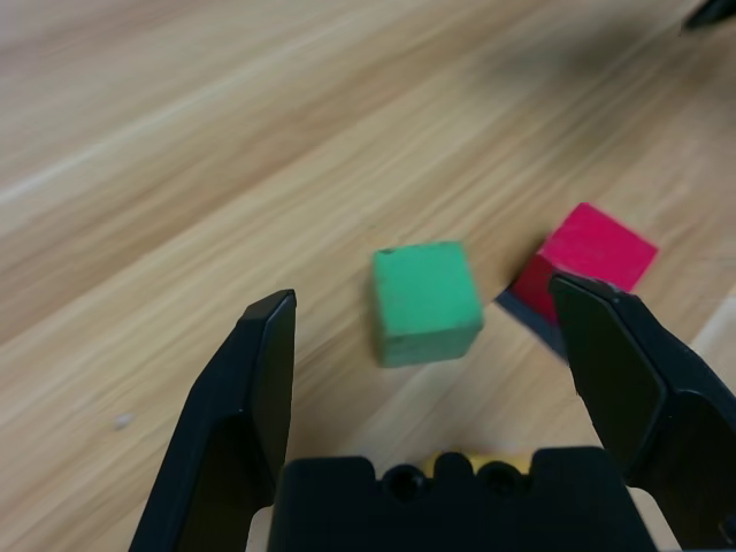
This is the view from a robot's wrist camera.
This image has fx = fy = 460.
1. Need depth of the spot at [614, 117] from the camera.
Depth: 11.6 inches.
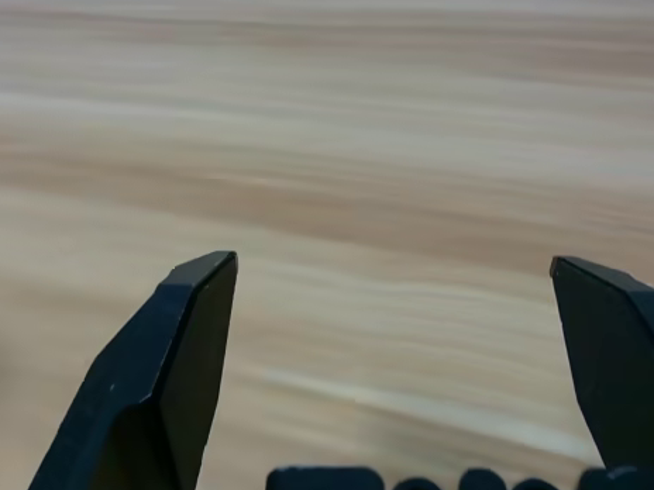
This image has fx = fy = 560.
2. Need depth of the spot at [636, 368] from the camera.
Depth: 3.6 inches.
